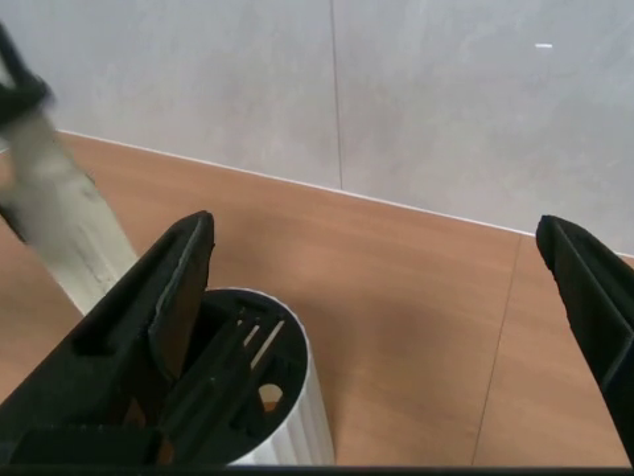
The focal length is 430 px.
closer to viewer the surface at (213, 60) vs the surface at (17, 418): The surface at (17, 418).
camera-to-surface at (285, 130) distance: 756 mm.
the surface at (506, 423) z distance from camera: 440 mm.
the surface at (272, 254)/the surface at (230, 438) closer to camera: The surface at (230, 438).
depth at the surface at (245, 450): 256 mm.
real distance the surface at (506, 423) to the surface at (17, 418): 479 mm.
